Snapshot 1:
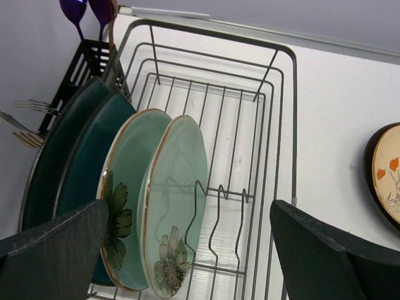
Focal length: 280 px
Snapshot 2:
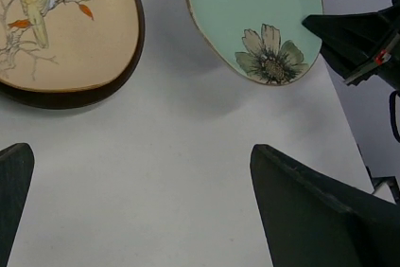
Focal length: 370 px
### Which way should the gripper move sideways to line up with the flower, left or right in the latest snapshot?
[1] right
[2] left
1

